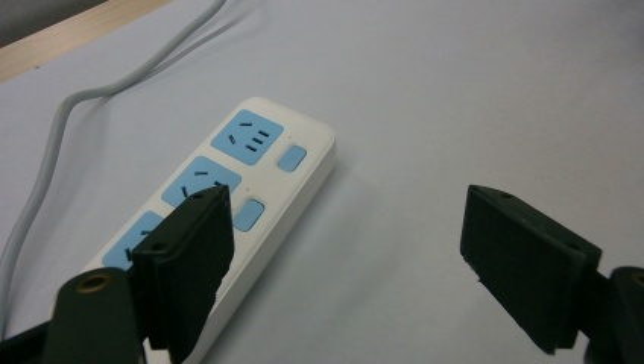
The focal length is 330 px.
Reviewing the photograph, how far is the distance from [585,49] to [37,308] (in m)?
0.44

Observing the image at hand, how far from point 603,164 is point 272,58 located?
260 millimetres

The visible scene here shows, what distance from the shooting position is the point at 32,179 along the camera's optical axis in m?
0.23

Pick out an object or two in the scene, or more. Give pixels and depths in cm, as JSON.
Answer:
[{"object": "power strip", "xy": [251, 175], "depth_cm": 18.8}]

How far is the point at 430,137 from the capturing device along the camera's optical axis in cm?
23.6

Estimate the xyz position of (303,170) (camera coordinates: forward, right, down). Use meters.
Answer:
(0.188, -0.011, -0.007)

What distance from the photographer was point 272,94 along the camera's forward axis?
26.2cm

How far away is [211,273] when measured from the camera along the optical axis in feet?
0.27

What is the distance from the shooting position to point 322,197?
21.3 centimetres

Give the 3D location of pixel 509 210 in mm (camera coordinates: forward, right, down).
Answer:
(81, 46, 7)

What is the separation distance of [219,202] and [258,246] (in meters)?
0.08

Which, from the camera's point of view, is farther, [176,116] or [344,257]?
[176,116]

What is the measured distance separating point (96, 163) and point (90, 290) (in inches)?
8.30

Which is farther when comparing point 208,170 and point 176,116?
point 176,116

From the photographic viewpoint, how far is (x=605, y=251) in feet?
0.62

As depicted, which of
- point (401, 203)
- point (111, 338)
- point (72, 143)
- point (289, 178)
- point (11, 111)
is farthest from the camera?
point (11, 111)

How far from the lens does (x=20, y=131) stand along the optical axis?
25.4cm

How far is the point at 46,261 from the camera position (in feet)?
0.65
